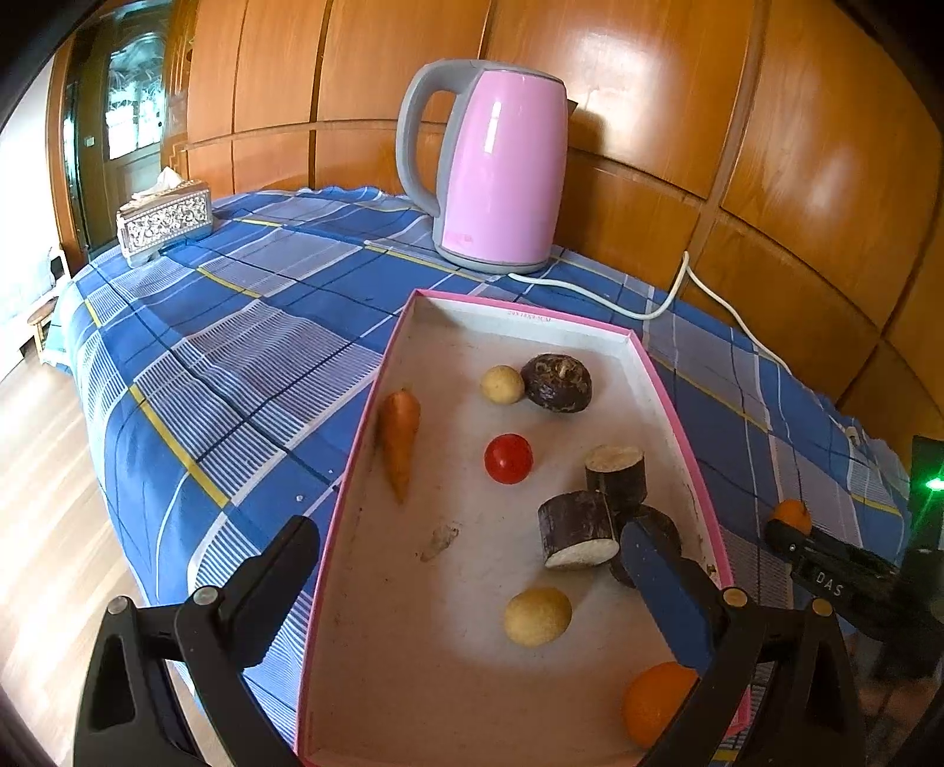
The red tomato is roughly 1.0 inches across.
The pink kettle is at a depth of 13.2 inches.
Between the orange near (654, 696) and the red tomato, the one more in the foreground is the orange.
